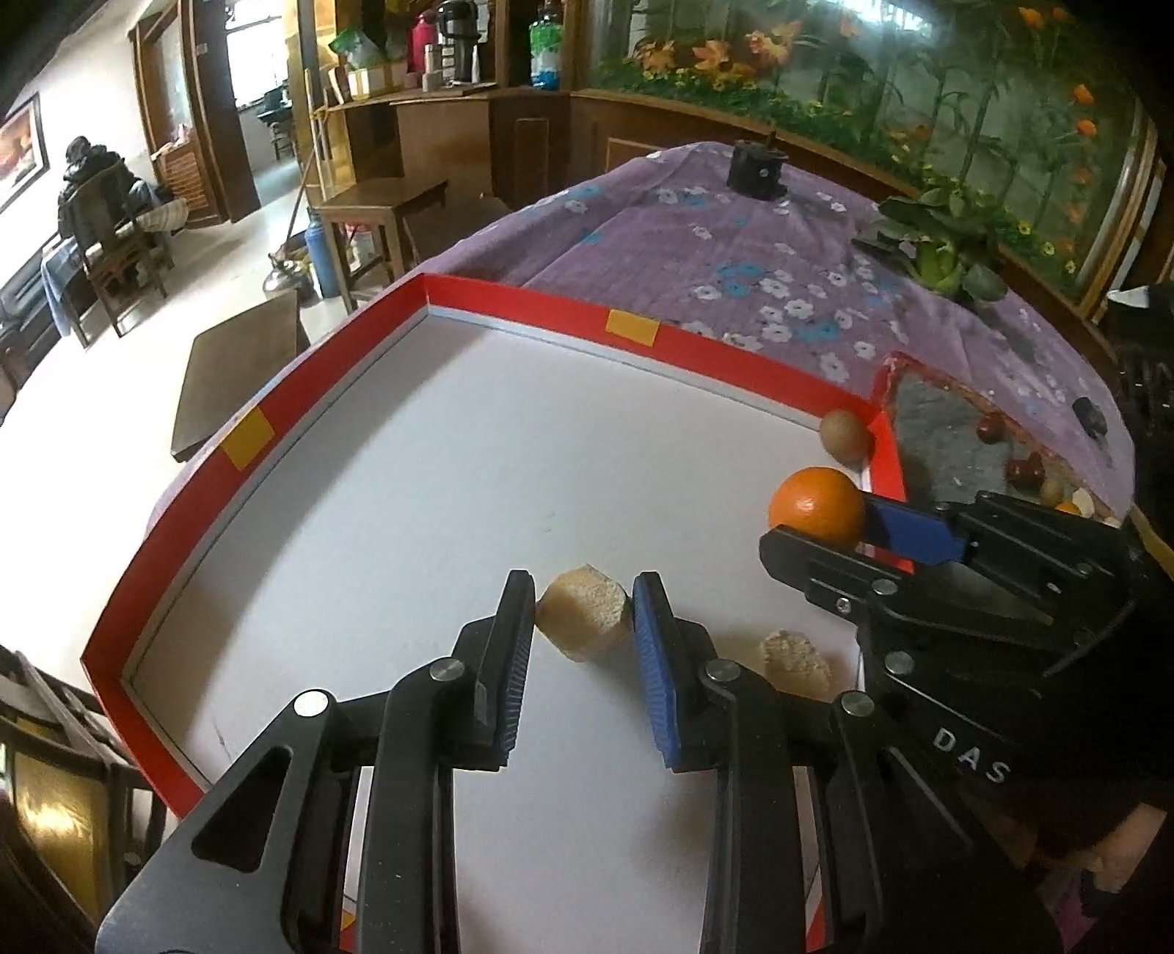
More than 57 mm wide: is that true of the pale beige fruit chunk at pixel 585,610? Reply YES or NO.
NO
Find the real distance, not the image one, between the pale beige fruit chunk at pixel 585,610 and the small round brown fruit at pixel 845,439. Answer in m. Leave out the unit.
0.148
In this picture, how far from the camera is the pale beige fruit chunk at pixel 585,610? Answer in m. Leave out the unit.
0.122
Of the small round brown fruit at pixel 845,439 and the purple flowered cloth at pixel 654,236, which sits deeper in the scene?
purple flowered cloth
